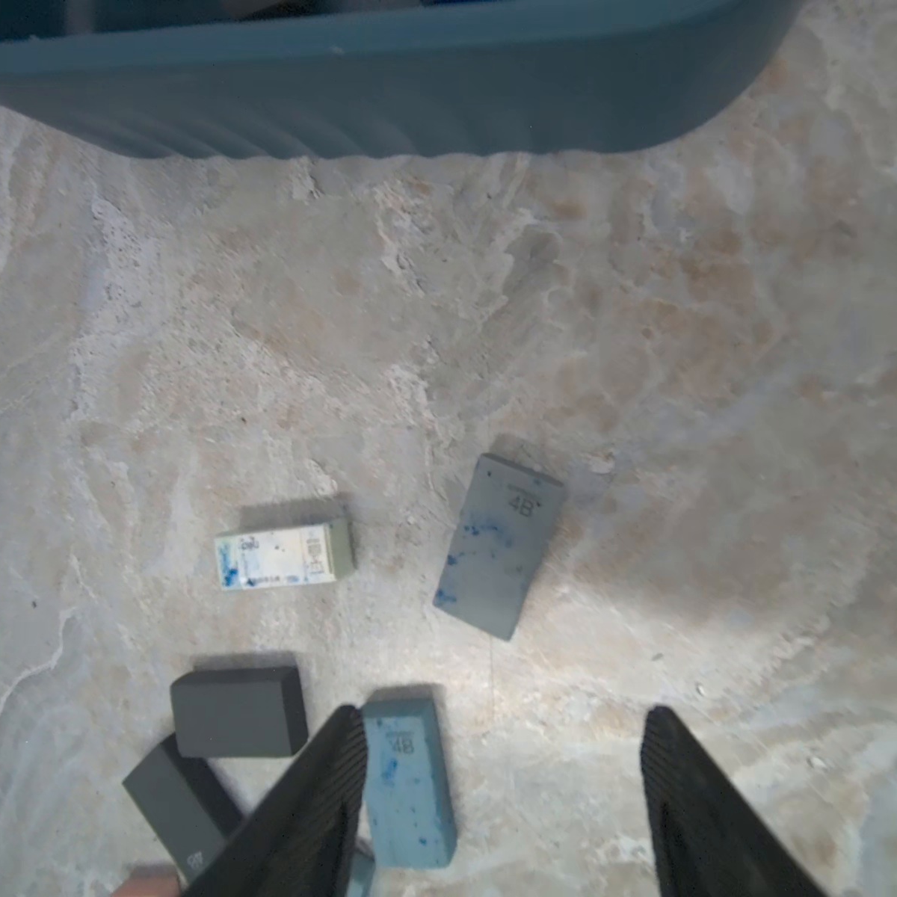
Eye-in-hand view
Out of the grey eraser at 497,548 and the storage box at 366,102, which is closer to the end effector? grey eraser
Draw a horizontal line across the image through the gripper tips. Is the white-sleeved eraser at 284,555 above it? yes
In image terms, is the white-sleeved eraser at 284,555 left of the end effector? yes
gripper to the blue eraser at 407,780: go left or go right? left
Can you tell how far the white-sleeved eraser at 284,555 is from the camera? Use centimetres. 15
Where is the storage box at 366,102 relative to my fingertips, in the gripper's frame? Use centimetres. 3 left, 10 up, 6 forward
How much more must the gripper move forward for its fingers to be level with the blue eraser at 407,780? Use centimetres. 3
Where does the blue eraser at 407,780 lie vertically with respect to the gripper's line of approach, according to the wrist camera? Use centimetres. 6 down
